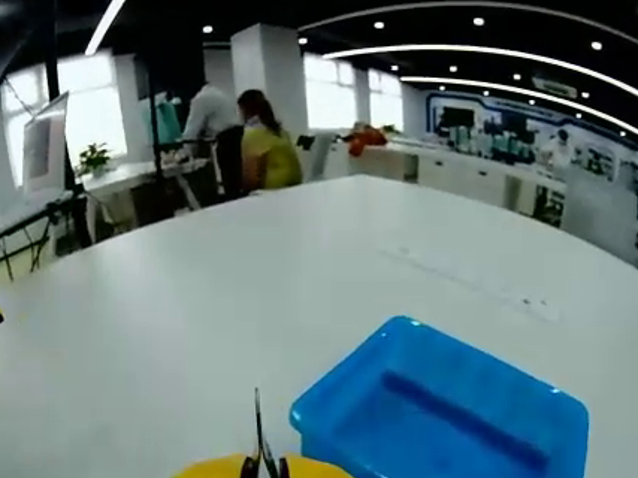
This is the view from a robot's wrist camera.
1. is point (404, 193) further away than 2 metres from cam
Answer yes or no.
No
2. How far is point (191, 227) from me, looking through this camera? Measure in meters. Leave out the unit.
0.594
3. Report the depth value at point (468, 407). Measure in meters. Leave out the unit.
0.187
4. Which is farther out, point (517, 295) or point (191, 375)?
point (517, 295)
